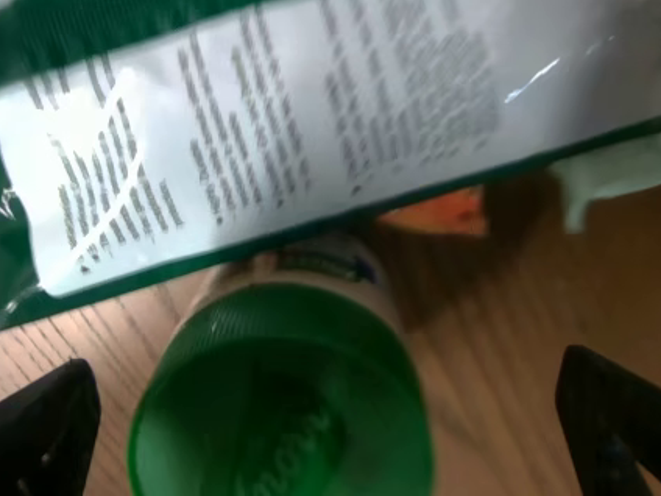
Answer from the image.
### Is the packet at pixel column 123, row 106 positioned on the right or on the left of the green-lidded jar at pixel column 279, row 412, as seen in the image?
Left.

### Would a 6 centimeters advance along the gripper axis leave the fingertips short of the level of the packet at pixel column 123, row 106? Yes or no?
No.

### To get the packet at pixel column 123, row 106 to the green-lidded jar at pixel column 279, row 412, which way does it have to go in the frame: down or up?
Down.

